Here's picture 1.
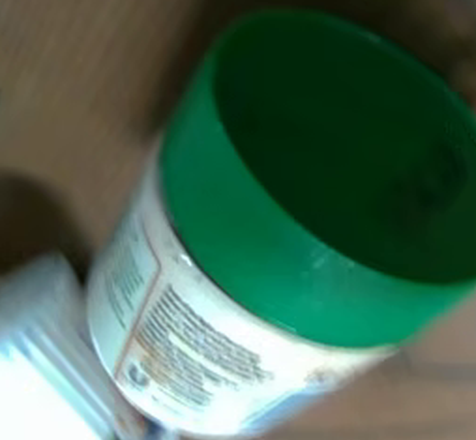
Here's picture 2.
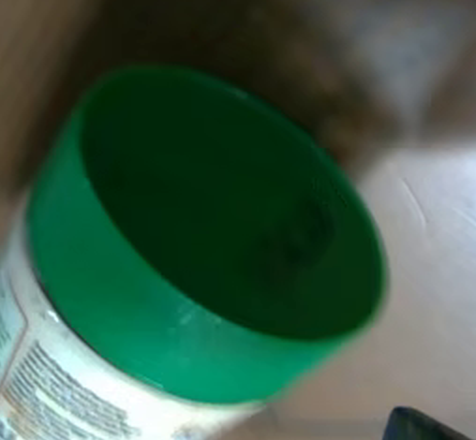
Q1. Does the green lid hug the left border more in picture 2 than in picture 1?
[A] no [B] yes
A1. [B]

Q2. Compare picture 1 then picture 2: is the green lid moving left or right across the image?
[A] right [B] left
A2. [B]

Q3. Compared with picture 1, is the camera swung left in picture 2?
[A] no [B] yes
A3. [A]

